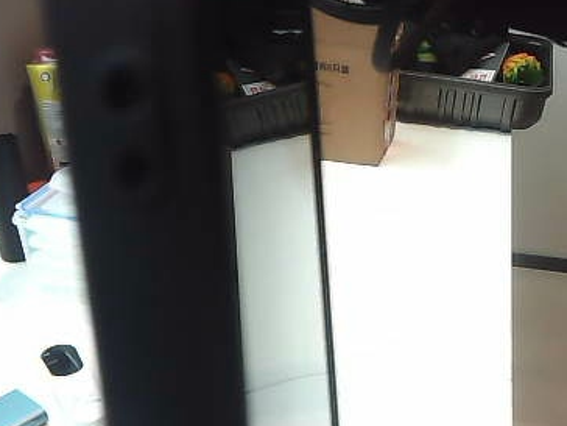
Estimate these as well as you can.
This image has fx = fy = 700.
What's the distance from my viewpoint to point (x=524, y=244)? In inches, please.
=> 93.7 inches.
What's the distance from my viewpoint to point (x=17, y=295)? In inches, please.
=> 35.5 inches.
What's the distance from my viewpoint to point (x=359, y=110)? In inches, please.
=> 51.0 inches.
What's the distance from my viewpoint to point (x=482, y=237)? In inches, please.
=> 41.1 inches.
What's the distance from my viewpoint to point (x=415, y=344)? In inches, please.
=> 31.6 inches.
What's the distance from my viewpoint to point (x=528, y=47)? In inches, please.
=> 67.0 inches.
